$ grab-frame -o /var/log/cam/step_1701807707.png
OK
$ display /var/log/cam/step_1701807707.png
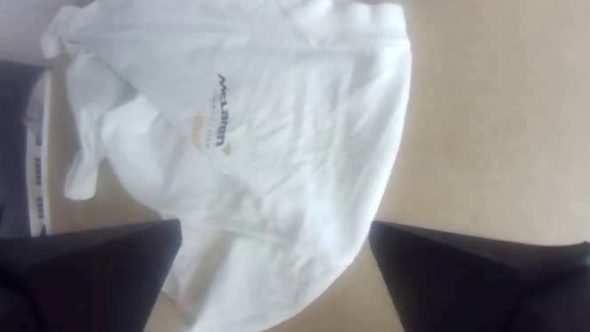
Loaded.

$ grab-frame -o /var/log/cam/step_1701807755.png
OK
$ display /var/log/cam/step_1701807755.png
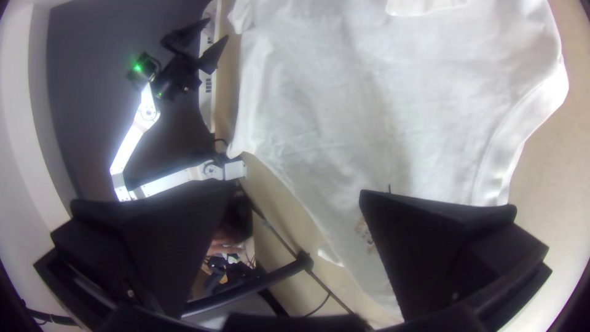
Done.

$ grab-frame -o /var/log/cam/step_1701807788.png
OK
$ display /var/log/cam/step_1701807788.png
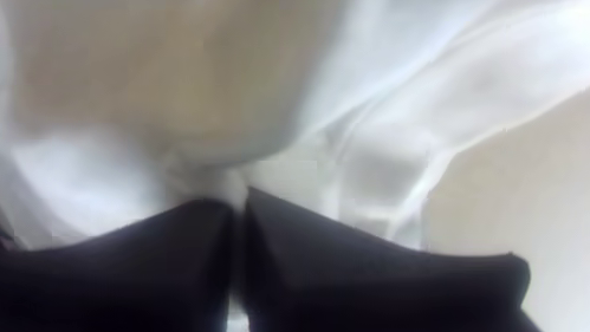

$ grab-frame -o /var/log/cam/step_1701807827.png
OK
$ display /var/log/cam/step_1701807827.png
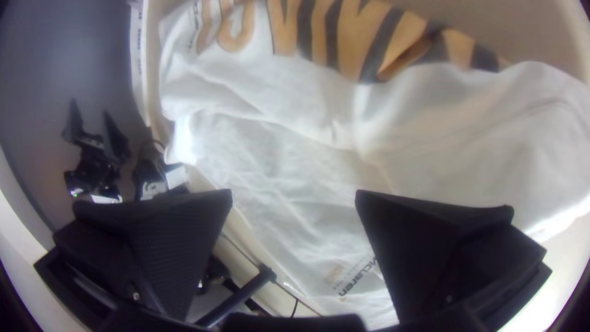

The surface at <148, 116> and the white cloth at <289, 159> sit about 66.1 centimeters from each other.
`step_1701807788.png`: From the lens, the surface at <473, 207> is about 13.6 centimeters away.
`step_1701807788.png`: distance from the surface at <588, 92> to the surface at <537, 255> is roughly 7.4 centimeters
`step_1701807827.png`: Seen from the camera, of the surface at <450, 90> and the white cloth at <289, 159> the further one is the white cloth at <289, 159>.
